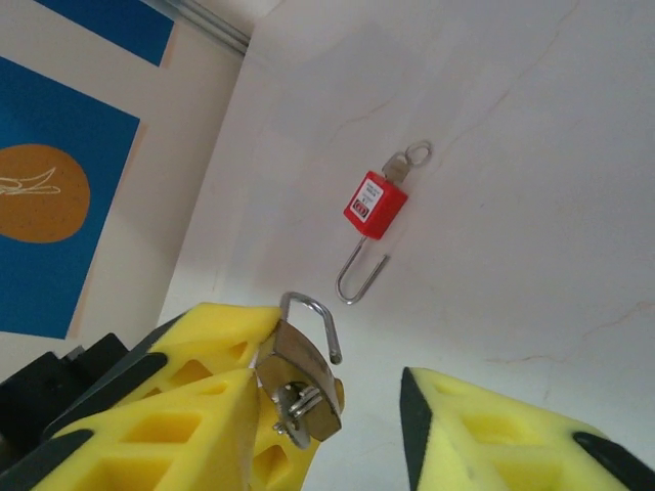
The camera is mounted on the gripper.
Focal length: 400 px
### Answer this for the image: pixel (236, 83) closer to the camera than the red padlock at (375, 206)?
no

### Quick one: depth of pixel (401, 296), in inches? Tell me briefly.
Pixel (401, 296) is at a depth of 11.8 inches.

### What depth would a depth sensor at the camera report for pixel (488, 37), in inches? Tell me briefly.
The estimated depth of pixel (488, 37) from the camera is 12.1 inches.

